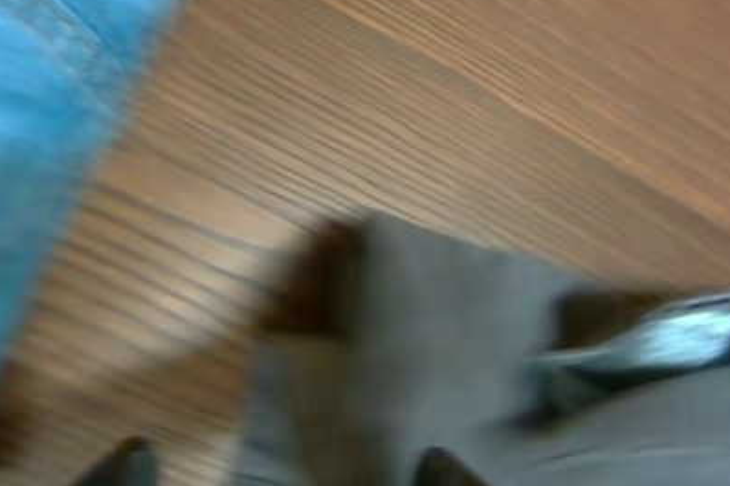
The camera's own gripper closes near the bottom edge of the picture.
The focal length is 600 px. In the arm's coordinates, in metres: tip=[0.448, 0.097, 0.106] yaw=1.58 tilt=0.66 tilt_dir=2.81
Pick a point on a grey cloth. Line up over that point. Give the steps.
Grey cloth: at (677, 439)
Going straight down, the gripper lands at: (203, 408)
Gap right in the image ≈ 0.171 m
Gap up in the image ≈ -0.012 m
Image right, in the arm's axes = (cos(yaw), sin(yaw)) = (cos(1.58), sin(1.58)) = (-0.009, 1.000)
Image up, in the arm's axes = (-sin(yaw), cos(yaw)) = (-1.000, -0.009)
Move = gap right × image right + gap up × image up = 0.171 × (-0.009, 1.000) + (-0.012) × (-1.000, -0.009) = (0.010, 0.171) m
Goal = tip + move = (0.448, 0.097) + (0.010, 0.171) = (0.458, 0.268) m
Distance to move = √(0.010² + 0.171²) = 0.171 m
Lined up before moving (within 0.02 m)? 0.171 ≥ 0.02, so no
